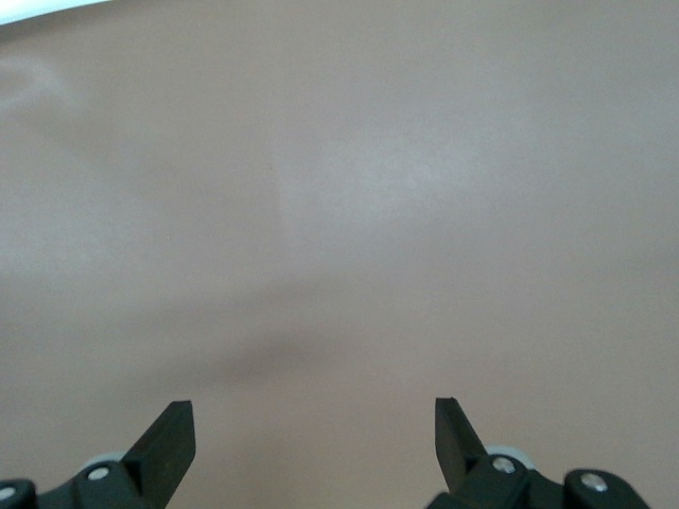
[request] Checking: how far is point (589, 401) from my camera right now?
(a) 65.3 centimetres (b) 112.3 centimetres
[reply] (a)
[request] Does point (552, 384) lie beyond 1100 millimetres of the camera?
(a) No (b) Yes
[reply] (a)
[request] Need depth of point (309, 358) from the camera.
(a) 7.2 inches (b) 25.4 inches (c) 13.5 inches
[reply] (b)
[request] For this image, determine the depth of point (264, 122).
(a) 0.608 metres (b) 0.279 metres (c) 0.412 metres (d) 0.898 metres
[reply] (a)
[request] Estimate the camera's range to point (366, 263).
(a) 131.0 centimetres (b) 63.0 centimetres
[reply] (b)
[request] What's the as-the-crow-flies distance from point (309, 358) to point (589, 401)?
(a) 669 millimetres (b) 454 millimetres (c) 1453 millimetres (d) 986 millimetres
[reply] (b)
